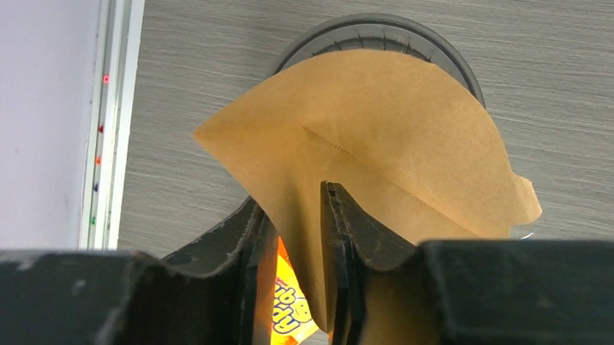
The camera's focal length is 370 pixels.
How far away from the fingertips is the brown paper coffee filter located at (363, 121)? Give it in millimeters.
36

